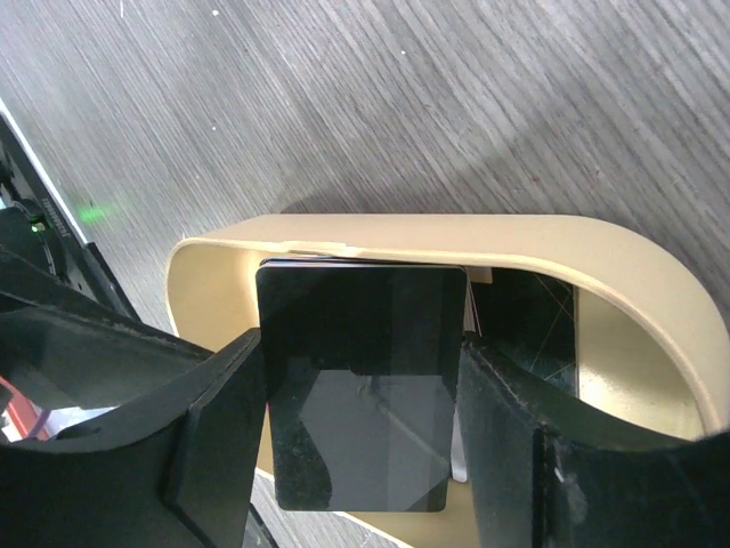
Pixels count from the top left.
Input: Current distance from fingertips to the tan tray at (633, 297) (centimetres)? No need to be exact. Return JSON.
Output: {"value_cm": 8}
